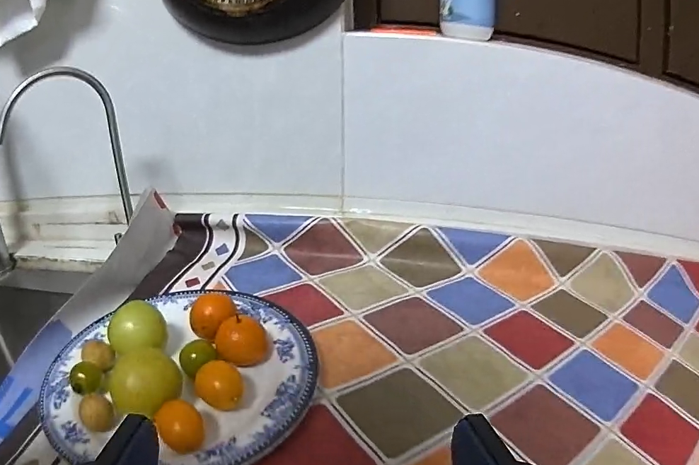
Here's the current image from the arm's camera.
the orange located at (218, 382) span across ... 34 mm
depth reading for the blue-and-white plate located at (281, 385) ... 309 mm
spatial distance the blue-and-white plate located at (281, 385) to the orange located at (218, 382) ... 47 mm
